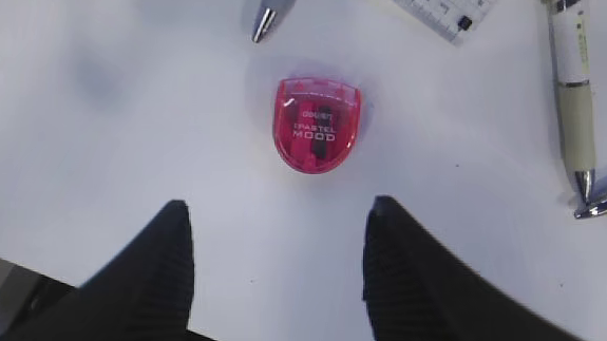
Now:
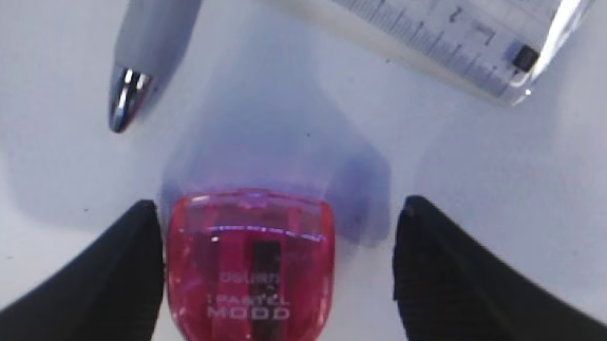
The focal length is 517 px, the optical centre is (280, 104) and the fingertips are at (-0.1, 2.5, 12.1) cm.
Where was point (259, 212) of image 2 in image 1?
[323, 87]
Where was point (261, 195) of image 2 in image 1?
[324, 80]
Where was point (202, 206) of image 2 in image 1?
[293, 83]
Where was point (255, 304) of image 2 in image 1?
[318, 131]
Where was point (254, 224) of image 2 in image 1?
[320, 92]
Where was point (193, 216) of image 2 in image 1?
[289, 87]
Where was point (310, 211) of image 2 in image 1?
[349, 90]
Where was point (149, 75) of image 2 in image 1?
[276, 13]
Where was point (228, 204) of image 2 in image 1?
[307, 82]
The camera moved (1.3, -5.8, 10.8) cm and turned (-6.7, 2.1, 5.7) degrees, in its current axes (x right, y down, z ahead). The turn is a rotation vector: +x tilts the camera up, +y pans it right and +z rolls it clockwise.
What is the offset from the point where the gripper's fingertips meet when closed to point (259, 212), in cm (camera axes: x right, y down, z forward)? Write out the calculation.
In image 1: (323, 87)
Lens distortion: small
Corrected for the turn = (323, 87) rotated by (6.7, -2.1, -5.7) degrees = (299, 23)
Parallax in y = 23 - 212 = -189 px
Pixels from centre = 23 - 104 = -81 px
Depth = (focal length × move down - pixels from centre × move ahead) / parallax = (517 × (-5.8) - (-81) × 10.8) / (-189) = (-2998.6 - (-874.8)) / (-189) = -2123.8 / (-189) = 11.2 cm
Right of the camera = (x - centre x) × depth / focal length = (259 - 280) × 11.2 / 517 = -0.5 cm
Down from the camera = (y - centre y) × depth / focal length = (212 - 104) × 11.2 / 517 = 2.3 cm
From the fingertips = (right, down, depth) - fingertips = (-0.5, 2.3, 11.2) - (-0.1, 2.5, 12.1) = (-0.4, -0.2, -0.9) cm
Between the fingers? yes
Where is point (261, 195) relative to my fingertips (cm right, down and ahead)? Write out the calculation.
In image 1: (324, 80)
Lens distortion: small
Corrected for the turn = (324, 80) rotated by (6.7, -2.1, -5.7) degrees = (300, 16)
Parallax in y = 16 - 195 = -179 px
Pixels from centre = 16 - 104 = -88 px
Depth = (focal length × move down - pixels from centre × move ahead) / parallax = (517 × (-5.8) - (-88) × 10.8) / (-179) = (-2998.6 - (-950.4)) / (-179) = -2048.2 / (-179) = 11.4 cm
Right of the camera = (x - centre x) × depth / focal length = (261 - 280) × 11.4 / 517 = -0.4 cm
Down from the camera = (y - centre y) × depth / focal length = (195 - 104) × 11.4 / 517 = 2.0 cm
From the fingertips = (right, down, depth) - fingertips = (-0.4, 2.0, 11.4) - (-0.1, 2.5, 12.1) = (-0.3, -0.5, -0.7) cm
Between the fingers? yes
